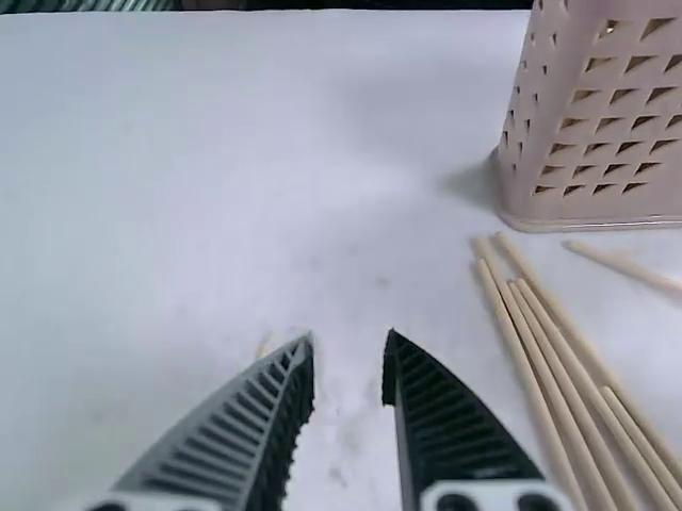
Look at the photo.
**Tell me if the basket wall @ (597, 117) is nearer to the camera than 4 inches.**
Nope.

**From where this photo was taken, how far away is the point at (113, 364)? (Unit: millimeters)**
228 millimeters.

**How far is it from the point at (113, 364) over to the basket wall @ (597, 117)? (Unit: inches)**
9.5 inches.

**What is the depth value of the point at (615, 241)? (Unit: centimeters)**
24.9 centimeters.

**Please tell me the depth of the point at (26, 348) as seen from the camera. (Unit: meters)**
0.235 meters.

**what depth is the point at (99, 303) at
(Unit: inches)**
9.6 inches.

